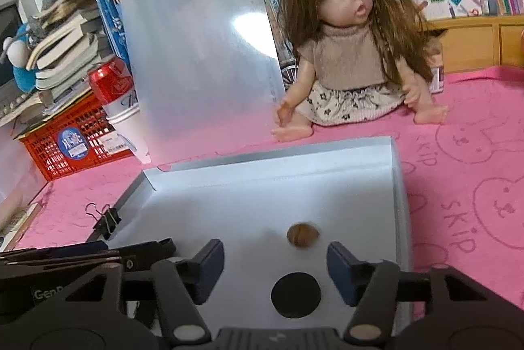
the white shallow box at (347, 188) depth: 0.26 m
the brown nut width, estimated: 0.02 m
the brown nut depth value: 0.23 m
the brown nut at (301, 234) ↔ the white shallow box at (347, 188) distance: 0.07 m
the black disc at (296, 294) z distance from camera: 0.19 m
